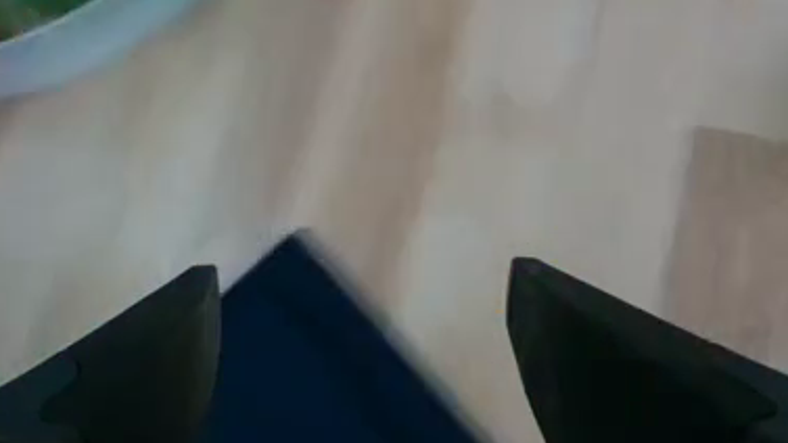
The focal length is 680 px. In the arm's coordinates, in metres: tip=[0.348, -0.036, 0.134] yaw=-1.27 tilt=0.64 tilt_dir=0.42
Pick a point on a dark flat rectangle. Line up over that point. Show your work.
Dark flat rectangle: at (333, 398)
Going straight down, the gripper lands at: (362, 336)
Error right in the picture ≈ -0.011 m
Error up in the picture ≈ -0.021 m
Picture right, in the arm's axes = (cos(yaw), sin(yaw)) = (cos(-1.27), sin(-1.27)) = (0.296, -0.955)
Picture up, in the arm's axes = (-sin(yaw), cos(yaw)) = (0.955, 0.296)
Move = error right * picture right + error up * picture up = -0.011 * (0.296, -0.955) + (-0.021) * (0.955, 0.296) = (-0.023, 0.004) m
New position = tip + move = (0.348, -0.036) + (-0.023, 0.004) = (0.325, -0.032) m
Distance to move = sqrt((-0.023)^2 + 0.004^2) = 0.023 m
Already lined up (within 0.02 m)? 0.023 >= 0.02, so no
